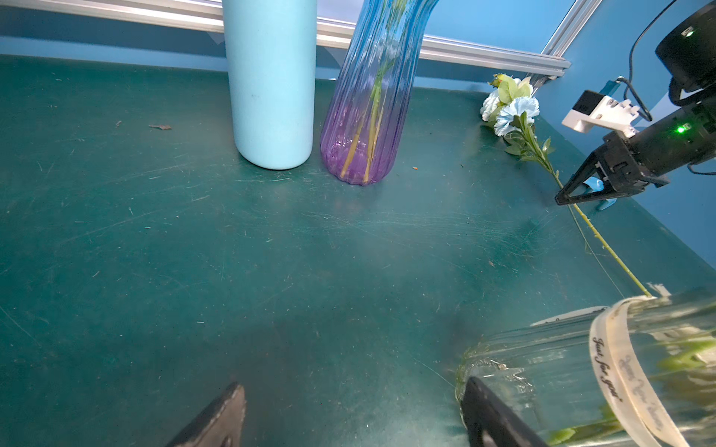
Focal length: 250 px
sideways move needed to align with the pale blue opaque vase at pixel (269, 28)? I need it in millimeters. 69 millimeters to the left, approximately.
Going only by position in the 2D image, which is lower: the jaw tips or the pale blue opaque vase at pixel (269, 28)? In the 2D image, the jaw tips appear lower than the pale blue opaque vase at pixel (269, 28).
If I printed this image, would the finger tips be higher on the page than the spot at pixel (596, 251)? No.
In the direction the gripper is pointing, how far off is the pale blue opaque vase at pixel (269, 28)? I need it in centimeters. 19.5 centimeters from the fingertips.
